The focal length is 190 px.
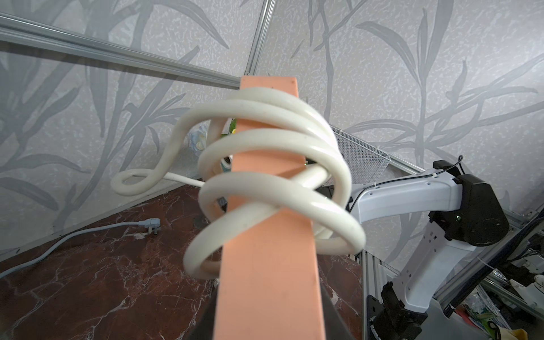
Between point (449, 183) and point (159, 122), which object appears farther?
point (159, 122)

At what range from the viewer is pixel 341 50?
675mm

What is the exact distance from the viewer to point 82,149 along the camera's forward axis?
43.0 centimetres

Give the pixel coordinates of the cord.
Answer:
(265, 137)

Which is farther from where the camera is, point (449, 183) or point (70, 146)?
point (70, 146)

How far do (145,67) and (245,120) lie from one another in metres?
0.489

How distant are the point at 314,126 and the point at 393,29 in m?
0.758

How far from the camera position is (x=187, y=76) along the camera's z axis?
539 mm

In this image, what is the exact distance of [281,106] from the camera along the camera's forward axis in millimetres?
79

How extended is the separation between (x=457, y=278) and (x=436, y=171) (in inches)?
23.18

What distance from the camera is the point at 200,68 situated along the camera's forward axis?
573 mm

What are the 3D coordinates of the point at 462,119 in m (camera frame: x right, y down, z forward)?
(0.589, -0.144, 0.584)

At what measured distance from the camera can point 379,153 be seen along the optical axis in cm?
67.2

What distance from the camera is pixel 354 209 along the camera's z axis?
0.336 meters

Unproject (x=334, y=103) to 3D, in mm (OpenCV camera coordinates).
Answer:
(243, -232, 724)

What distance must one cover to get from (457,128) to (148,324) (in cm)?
93.6

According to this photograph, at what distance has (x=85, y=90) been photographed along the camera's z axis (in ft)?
1.277

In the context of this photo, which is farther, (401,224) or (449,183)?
(401,224)
